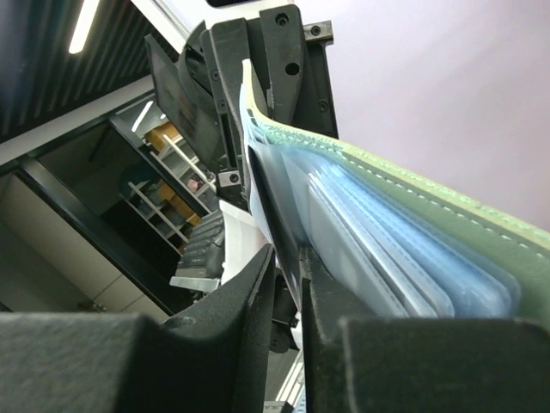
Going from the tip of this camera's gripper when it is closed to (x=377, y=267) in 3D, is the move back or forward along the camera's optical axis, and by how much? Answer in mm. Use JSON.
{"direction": "back", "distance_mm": 50}

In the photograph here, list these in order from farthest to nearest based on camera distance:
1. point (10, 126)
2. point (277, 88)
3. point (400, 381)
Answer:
point (10, 126), point (277, 88), point (400, 381)

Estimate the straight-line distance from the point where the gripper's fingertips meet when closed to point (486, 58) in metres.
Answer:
0.49

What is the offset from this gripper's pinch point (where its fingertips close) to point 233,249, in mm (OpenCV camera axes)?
(-54, 32, 300)

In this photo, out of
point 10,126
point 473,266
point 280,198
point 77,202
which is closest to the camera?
point 473,266

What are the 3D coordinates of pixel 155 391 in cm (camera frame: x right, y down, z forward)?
(-1.3, 2.0, 4.0)

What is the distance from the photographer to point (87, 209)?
4.11m

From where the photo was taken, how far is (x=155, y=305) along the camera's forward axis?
4195mm

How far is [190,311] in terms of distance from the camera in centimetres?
8.2

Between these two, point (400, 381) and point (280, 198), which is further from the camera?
point (280, 198)

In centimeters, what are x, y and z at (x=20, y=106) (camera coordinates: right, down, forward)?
(-230.8, -91.3, 352.1)

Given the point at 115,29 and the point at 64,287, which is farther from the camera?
the point at 64,287

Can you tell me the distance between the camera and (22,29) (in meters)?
2.86

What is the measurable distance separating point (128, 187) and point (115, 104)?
1.01m

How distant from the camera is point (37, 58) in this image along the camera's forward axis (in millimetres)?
3226

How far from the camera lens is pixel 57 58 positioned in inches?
134.19

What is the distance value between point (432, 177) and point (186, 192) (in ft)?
13.95

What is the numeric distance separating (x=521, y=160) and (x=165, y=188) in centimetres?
455.1

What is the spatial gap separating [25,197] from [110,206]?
2.864ft

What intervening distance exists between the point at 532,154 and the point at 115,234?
167.07 inches

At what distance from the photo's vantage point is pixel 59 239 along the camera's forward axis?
4.10 meters

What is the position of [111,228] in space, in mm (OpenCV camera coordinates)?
(-1785, 239, 4200)

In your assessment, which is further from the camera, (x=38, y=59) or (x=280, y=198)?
(x=38, y=59)

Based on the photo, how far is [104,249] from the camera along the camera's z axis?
13.259ft

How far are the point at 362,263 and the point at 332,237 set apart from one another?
0.048 feet

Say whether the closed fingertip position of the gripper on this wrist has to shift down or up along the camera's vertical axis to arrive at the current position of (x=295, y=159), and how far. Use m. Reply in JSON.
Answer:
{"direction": "up", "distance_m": 0.034}

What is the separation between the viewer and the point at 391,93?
1.904ft
